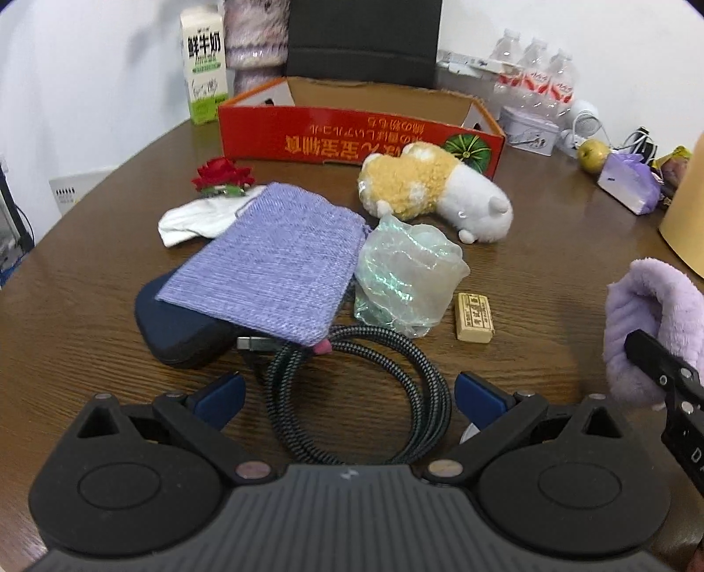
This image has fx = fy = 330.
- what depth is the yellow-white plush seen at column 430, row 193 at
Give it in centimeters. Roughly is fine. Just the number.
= 26
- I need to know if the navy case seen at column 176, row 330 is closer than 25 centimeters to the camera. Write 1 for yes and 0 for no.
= 1
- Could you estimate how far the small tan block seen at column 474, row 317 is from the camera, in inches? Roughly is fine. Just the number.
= 7
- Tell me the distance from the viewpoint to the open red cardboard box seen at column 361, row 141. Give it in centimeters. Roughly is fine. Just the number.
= 32
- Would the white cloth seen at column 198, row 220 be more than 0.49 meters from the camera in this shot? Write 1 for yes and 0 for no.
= 0
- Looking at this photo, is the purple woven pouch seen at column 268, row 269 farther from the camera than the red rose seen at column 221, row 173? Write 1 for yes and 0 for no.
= 0
